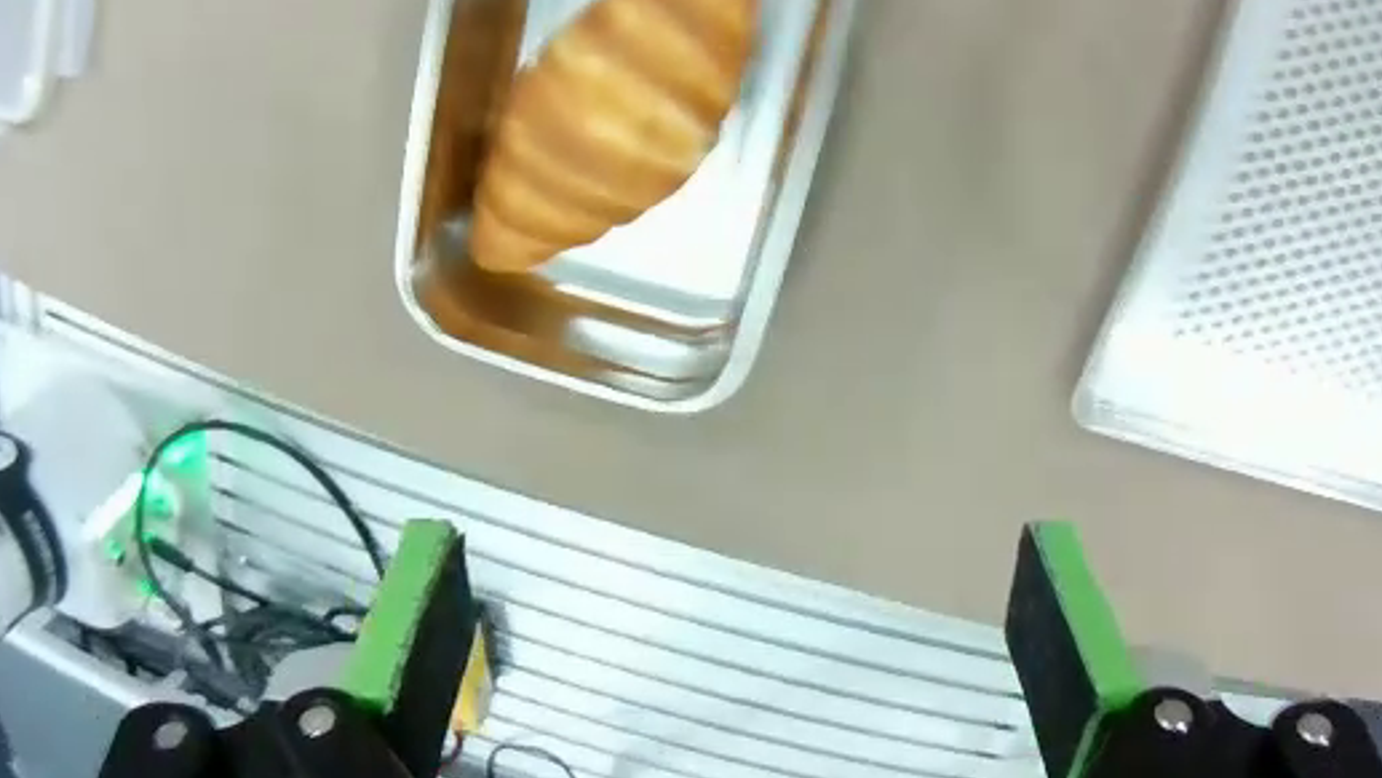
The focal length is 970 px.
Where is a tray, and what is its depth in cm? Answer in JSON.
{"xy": [1332, 145], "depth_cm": 31.7}
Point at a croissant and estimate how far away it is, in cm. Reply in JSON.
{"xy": [624, 94], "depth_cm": 30.5}
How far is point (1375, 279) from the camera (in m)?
0.329
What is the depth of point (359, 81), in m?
0.363
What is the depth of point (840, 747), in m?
0.618
